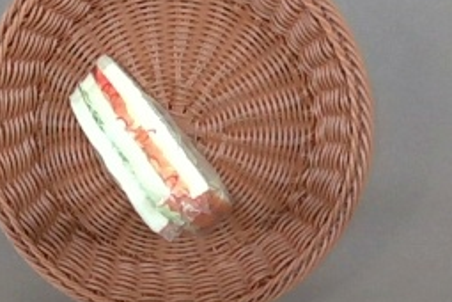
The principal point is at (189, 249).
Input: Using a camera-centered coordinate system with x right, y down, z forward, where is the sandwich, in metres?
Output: [-0.026, -0.067, 0.461]
